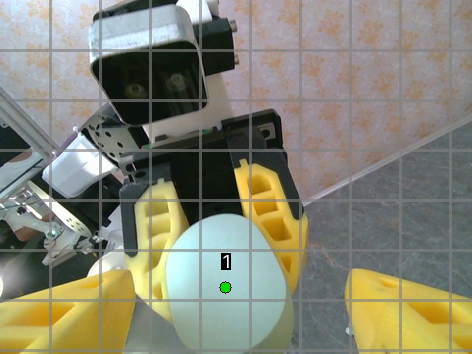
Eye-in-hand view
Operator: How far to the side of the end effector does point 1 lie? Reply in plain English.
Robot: Measured sideways from the fingers, the position of point 1 is 0.5cm to the left.
